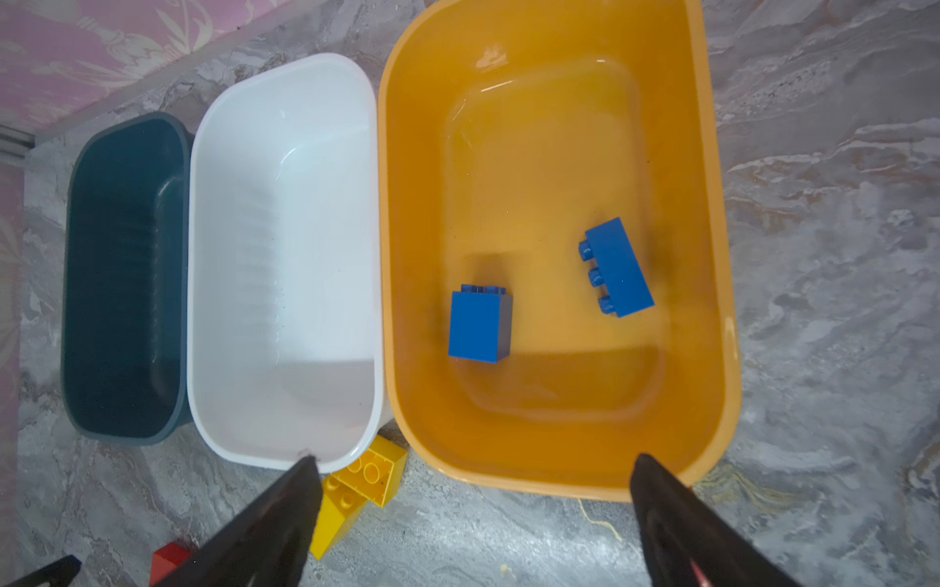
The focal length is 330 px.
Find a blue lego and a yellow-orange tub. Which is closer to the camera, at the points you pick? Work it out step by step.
Blue lego: at (605, 247), depth ≈ 17.9 cm
Yellow-orange tub: at (546, 117), depth ≈ 22.4 cm
Comparison: 17.9 < 22.4
Closer: blue lego
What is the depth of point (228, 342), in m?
0.258
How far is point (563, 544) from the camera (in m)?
0.210
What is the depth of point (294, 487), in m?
0.083
